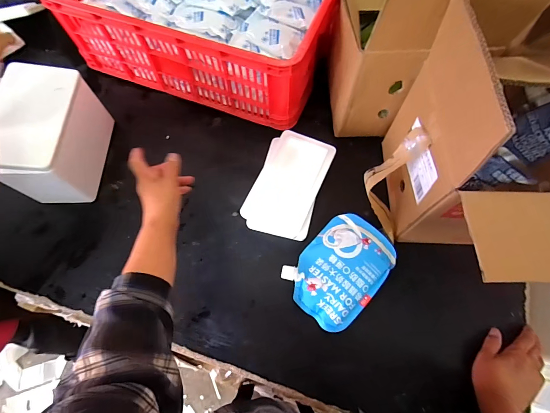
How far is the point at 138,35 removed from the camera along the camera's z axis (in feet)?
2.044

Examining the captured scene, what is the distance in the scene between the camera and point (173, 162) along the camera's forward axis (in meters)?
0.486

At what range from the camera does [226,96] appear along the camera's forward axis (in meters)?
0.682

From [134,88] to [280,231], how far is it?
1.783ft

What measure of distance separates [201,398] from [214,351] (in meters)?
0.839

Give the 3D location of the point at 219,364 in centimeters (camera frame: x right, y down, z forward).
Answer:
(-9.7, 27.7, 52.0)

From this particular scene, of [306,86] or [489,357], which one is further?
[306,86]

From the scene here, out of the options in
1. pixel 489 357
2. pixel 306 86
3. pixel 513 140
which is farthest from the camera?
pixel 306 86

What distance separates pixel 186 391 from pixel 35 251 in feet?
2.861

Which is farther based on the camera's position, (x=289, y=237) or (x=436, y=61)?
(x=289, y=237)

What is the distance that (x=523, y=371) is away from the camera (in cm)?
46.7

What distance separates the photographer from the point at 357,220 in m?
0.574

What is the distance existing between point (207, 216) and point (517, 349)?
0.591 m

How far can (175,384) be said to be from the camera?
0.332 metres

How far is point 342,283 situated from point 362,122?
0.337 m

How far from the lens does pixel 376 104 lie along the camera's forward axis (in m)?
0.589

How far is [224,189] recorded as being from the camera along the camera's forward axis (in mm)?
646

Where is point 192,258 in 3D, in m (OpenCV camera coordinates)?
(-0.164, 0.103, 0.591)

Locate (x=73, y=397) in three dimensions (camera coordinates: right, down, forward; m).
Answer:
(-0.181, 0.171, 0.265)

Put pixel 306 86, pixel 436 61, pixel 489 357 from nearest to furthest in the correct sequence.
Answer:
pixel 436 61 → pixel 489 357 → pixel 306 86

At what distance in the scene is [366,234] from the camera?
0.559 m

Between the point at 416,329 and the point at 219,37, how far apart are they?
69.8 cm

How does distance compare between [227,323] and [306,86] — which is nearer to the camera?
[227,323]
